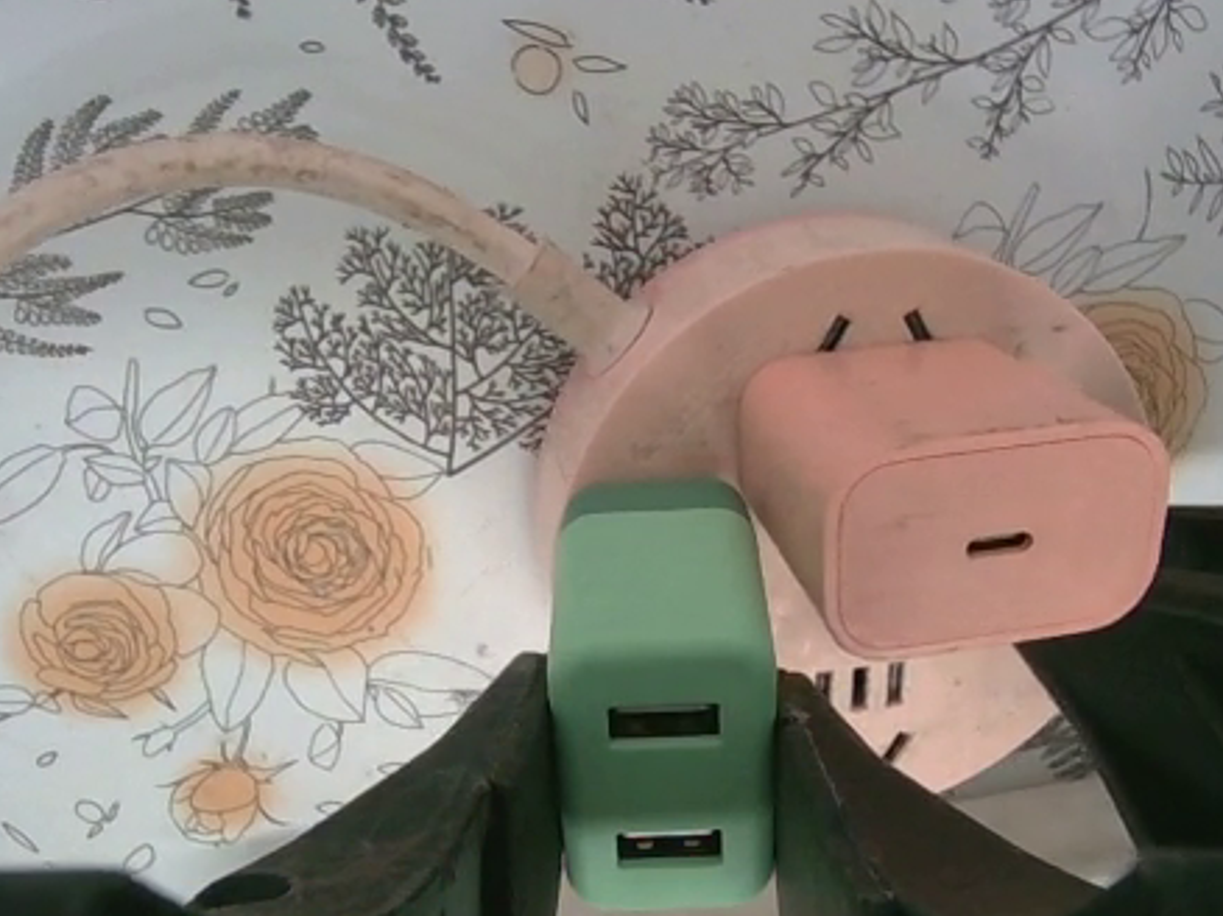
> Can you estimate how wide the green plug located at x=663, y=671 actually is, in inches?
The green plug located at x=663, y=671: about 1.0 in.
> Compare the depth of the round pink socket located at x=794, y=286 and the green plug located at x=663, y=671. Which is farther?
The round pink socket.
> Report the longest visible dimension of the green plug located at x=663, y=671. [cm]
It's about 5.8 cm long.
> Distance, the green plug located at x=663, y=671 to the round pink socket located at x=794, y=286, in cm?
roughly 6.2 cm
